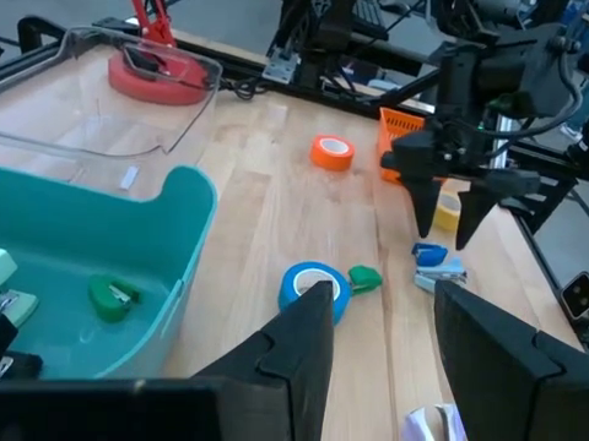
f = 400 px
To be level with the blue tape roll seen at column 306, row 273, the gripper must still advance 9.0 inches.
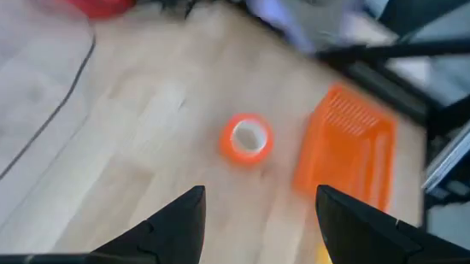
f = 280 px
To be level with the tape roll, the gripper must still advance 8.7 inches.
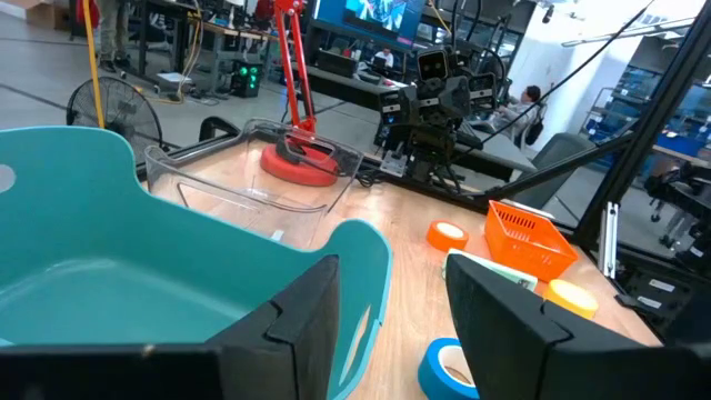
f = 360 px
To be level with the orange tape seen at column 448, row 237, the gripper must still advance 15.2 inches.
